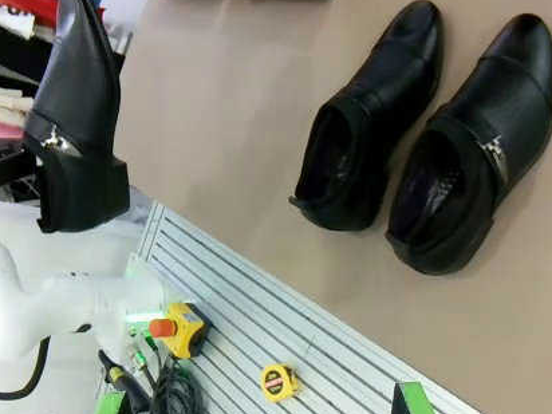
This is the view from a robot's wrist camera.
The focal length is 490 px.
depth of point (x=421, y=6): 0.49 m
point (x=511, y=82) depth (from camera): 0.40 m
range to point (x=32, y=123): 0.45 m
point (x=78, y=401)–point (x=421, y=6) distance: 2.32 m
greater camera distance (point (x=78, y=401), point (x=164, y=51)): point (x=78, y=401)
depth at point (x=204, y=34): 0.80 m
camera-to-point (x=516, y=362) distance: 0.40 m
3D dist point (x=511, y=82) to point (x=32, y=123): 0.46 m
